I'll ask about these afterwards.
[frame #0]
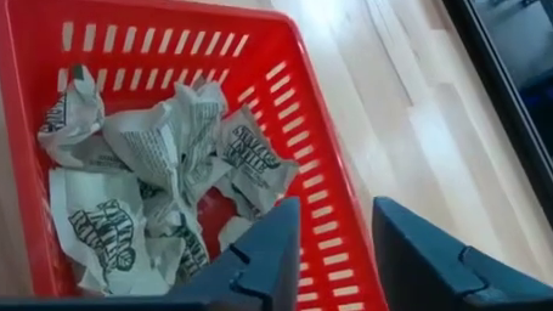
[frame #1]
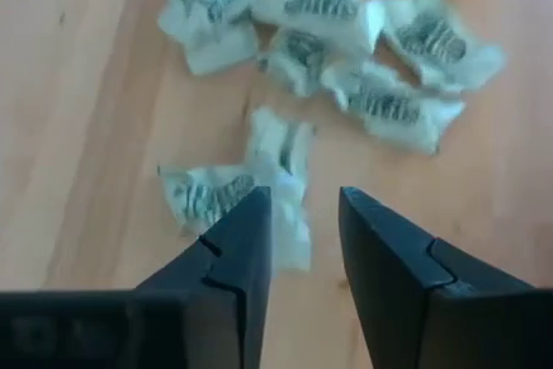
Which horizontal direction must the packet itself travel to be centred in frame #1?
left
